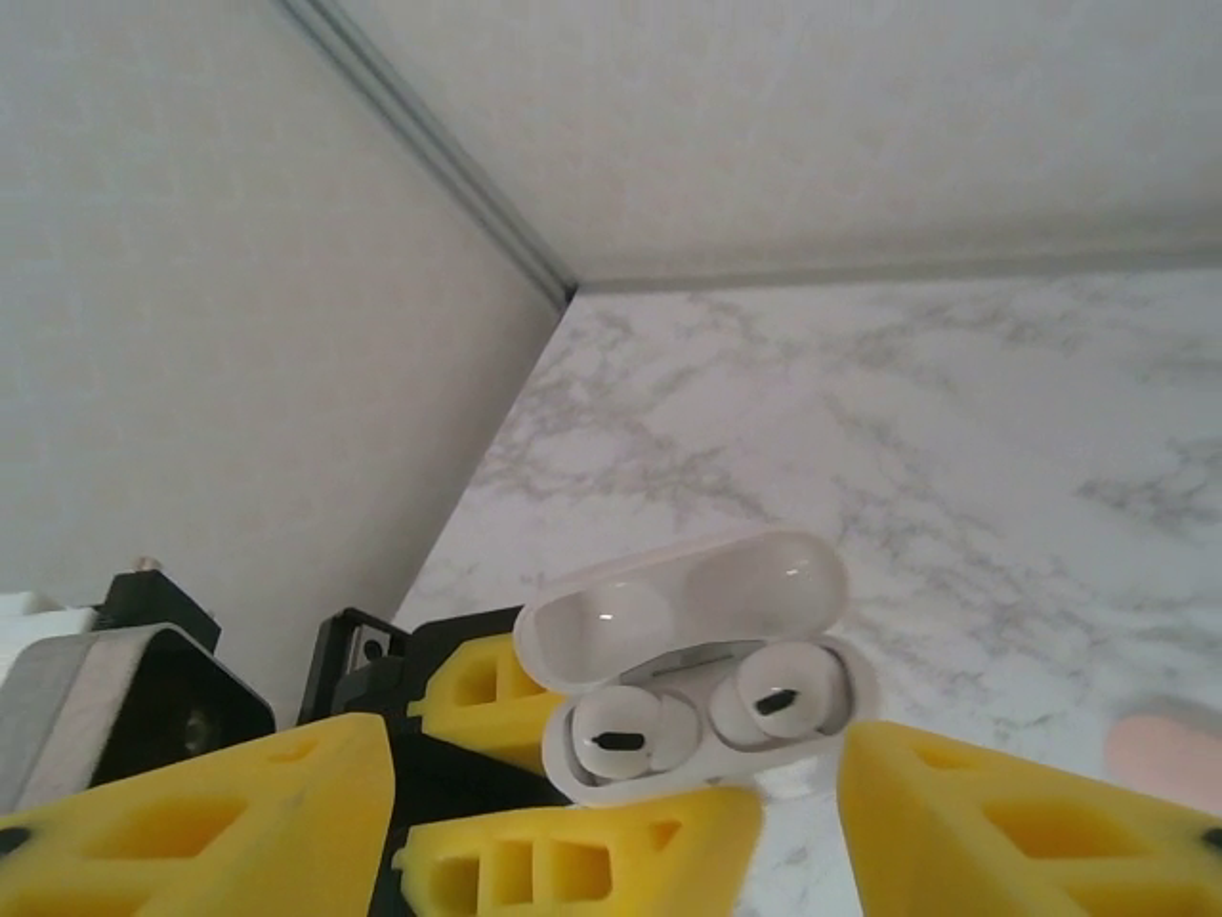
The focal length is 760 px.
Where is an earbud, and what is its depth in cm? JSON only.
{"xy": [631, 730], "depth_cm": 12.7}
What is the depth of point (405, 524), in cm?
82.0
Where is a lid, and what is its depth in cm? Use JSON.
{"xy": [760, 583], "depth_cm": 13.1}
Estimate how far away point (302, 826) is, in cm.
6.9
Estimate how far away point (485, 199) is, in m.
0.82
